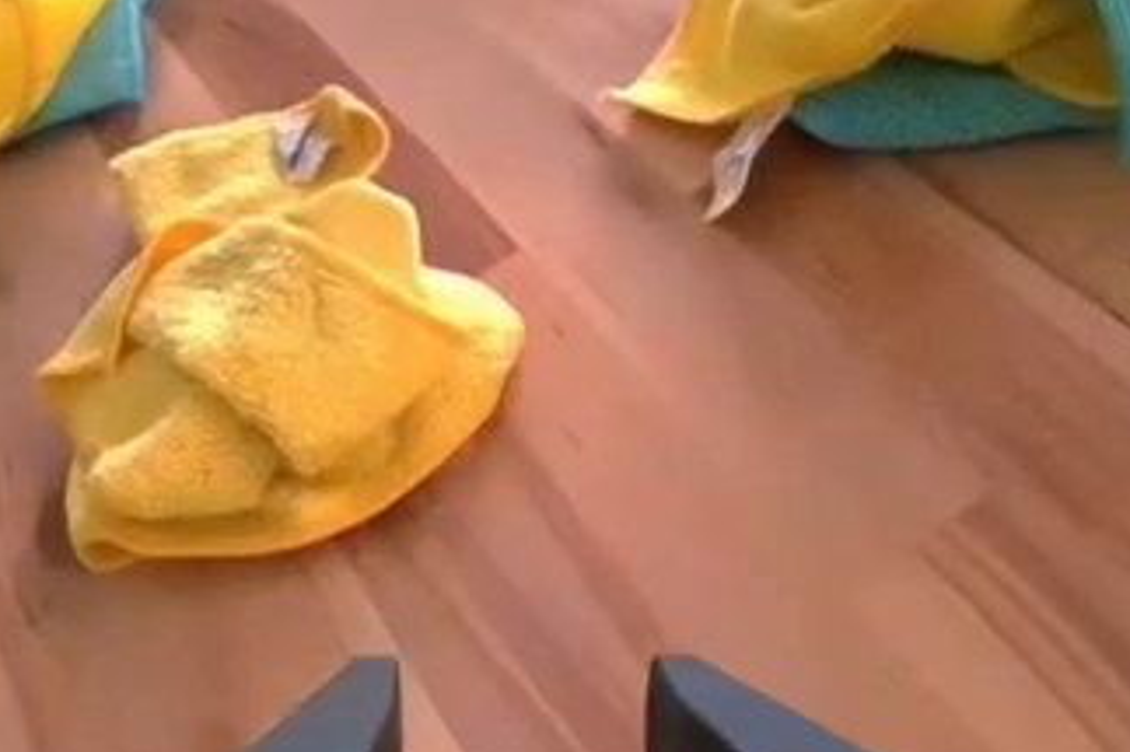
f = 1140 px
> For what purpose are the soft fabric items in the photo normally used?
Wiping and cleaning surfaces
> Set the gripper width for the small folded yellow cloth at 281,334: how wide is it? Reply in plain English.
The small folded yellow cloth at 281,334 has a width of 12.8 cm.
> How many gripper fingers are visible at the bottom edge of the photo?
Two
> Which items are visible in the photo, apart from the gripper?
Yellow and teal cloths on a wooden surface
